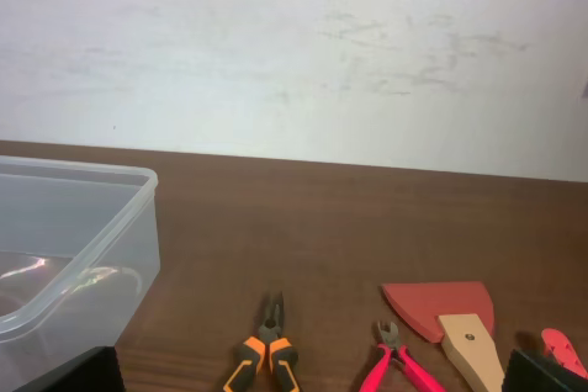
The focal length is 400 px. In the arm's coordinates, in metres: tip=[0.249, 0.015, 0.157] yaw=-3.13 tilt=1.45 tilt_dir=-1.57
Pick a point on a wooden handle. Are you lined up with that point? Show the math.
Wooden handle: pixel (469, 345)
Where the gripper would land if it went straight down: below the picture
Error right in the picture ≈ 0.128 m
Error up in the picture ≈ 0.147 m
Picture right, in the arm's axes = (cos(yaw), sin(yaw)) = (cos(-3.13), sin(-3.13)) = (-1.000, -0.012)
Picture up, in the arm's axes = (-sin(yaw), cos(yaw)) = (0.012, -1.000)
Move = error right × picture right + error up × picture up = 0.128 × (-1.000, -0.012) + 0.147 × (0.012, -1.000) = (-0.126, -0.149) m
Target = tip + move = (0.249, 0.015) + (-0.126, -0.149) = (0.123, -0.134) m
Length of the move = √((-0.126)² + (-0.149)²) = 0.195 m
Lined up (within 0.02 m)? 0.195 ≥ 0.02, so no
